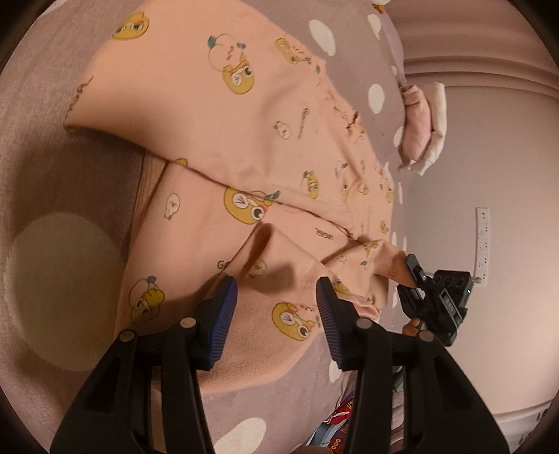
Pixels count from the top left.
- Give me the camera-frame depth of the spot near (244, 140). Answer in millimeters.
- 131 millimetres.
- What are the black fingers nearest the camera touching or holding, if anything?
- Nothing clearly held; they're open over fabric
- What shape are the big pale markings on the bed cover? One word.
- Circles
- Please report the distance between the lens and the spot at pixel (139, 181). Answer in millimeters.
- 84 millimetres.
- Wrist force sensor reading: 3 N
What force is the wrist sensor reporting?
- 3 N
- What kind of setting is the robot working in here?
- It's working over a bed with a spotted cover.
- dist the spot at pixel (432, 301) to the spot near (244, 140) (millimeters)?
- 302 millimetres.
